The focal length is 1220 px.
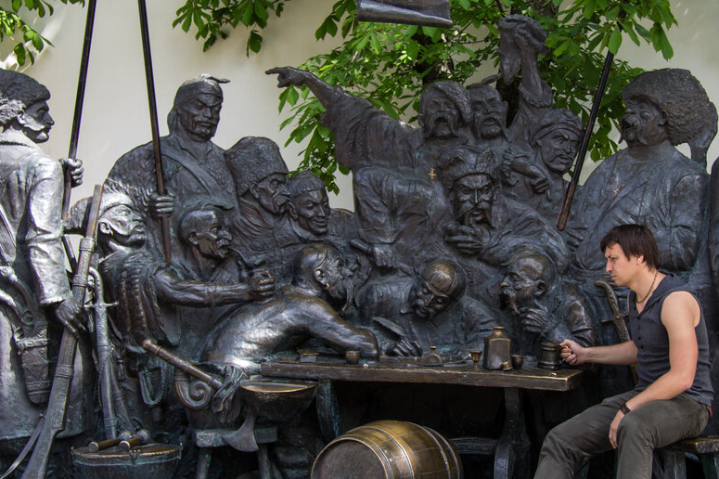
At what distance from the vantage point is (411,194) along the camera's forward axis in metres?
7.38

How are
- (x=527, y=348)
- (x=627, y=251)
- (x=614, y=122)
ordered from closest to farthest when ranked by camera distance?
(x=627, y=251) → (x=527, y=348) → (x=614, y=122)

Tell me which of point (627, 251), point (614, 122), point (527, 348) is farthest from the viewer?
point (614, 122)

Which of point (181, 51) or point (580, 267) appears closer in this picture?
point (580, 267)

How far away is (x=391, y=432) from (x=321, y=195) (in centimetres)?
185

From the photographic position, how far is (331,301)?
7.19 metres

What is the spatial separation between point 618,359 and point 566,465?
0.72 meters

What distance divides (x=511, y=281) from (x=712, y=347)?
46.3 inches

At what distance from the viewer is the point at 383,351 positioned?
22.6ft

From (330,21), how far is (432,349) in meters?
4.05

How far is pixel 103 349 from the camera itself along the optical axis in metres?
6.76

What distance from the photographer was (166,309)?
711 cm

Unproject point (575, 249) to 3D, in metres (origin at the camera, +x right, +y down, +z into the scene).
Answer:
(1.28, 0.06, 7.18)

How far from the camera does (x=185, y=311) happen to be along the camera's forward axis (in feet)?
23.7

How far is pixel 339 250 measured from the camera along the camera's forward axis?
24.4ft

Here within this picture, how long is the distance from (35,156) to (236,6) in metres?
3.48

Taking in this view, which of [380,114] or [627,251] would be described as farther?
[380,114]

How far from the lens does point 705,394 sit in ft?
19.1

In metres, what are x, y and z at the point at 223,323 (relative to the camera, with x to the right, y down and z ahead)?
(-0.78, 0.48, 7.05)

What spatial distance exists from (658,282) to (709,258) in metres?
1.07

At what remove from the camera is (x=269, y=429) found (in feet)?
21.6

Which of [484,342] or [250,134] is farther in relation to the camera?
[250,134]

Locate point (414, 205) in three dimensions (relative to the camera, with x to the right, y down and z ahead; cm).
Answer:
(33, -21, 738)
